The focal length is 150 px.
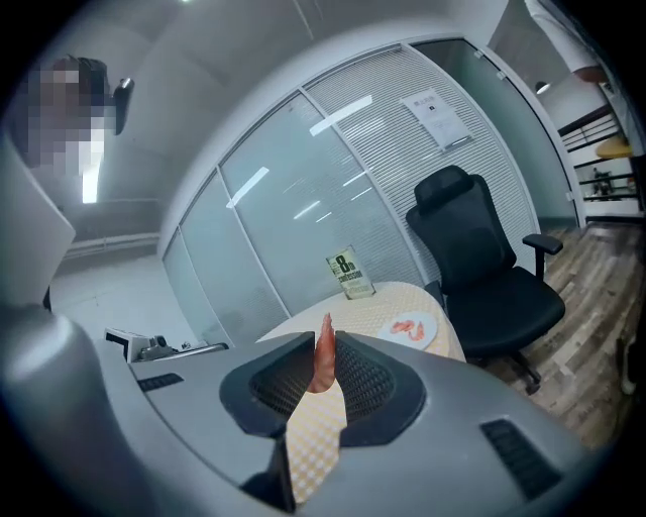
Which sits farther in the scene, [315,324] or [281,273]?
[281,273]

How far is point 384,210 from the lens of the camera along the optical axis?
0.933 m

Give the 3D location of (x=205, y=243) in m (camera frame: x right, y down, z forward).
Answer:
(-1.340, -0.166, 1.478)

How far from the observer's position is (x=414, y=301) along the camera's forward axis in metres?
0.435

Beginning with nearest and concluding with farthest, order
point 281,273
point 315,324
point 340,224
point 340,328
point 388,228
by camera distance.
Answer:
point 340,328 < point 315,324 < point 388,228 < point 340,224 < point 281,273

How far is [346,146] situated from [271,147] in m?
0.638

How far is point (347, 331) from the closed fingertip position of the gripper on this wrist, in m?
0.439

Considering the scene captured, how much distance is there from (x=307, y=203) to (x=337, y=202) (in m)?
0.224

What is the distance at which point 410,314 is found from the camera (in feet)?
1.220

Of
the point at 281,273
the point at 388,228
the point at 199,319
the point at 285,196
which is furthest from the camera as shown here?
the point at 199,319

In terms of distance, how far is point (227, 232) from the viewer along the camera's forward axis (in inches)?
52.81

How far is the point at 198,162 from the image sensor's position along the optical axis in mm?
1355

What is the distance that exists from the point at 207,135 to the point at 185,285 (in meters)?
2.012

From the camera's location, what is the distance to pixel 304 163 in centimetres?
102.8

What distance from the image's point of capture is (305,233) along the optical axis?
111.3 centimetres

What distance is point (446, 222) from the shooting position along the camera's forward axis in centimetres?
69.8

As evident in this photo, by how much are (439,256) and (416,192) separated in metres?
0.388

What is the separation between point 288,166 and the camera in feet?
3.499

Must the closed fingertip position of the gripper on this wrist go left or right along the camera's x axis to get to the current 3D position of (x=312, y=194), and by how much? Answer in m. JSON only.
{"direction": "left", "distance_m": 0.075}

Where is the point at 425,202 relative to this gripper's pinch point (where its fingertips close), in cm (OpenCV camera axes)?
(56.7, -36.2, 62.0)

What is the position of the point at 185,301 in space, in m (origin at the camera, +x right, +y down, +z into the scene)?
(-2.133, 0.662, 1.834)

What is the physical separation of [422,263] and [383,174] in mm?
635

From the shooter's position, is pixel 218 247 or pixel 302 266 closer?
pixel 302 266

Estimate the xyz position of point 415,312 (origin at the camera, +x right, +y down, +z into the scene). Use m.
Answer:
(0.248, 0.147, 0.367)

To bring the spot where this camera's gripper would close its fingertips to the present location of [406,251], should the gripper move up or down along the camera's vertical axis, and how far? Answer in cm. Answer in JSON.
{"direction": "up", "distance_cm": 9.6}

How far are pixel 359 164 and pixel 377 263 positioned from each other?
0.681 meters

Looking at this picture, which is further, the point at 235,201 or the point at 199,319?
the point at 199,319
